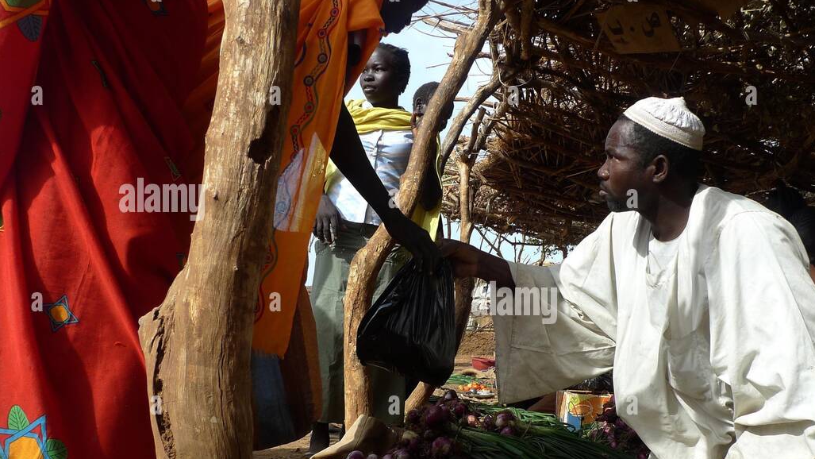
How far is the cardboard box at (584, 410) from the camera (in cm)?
522.3
